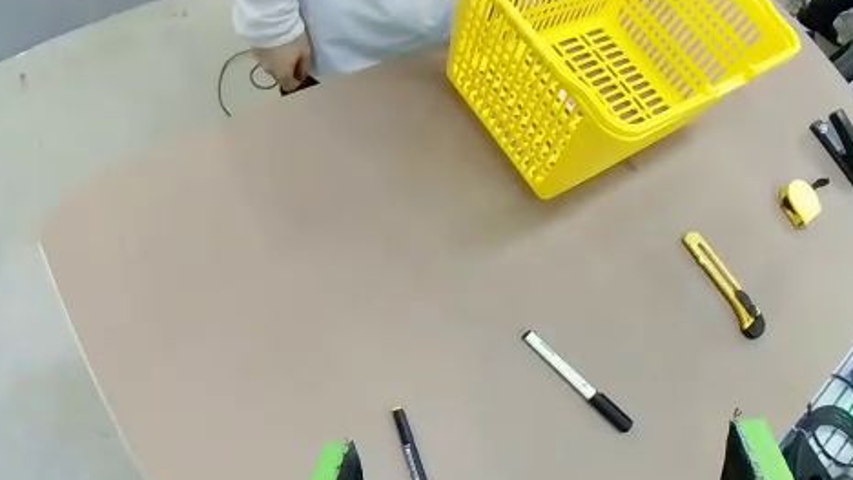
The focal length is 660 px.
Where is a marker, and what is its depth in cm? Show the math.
Position in the image: (567, 373)
Edges: (525, 333), (630, 429)
Apparent size = √((630 - 525)² + (429 - 333)²) = 142 px
Physical size ≈ 13.8 cm
Distance = focal length × physical size / apparent size = 660 × 13.8 / 142 = 64.1 cm
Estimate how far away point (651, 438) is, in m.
0.620
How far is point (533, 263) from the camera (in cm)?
66.1
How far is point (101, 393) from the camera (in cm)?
47.1
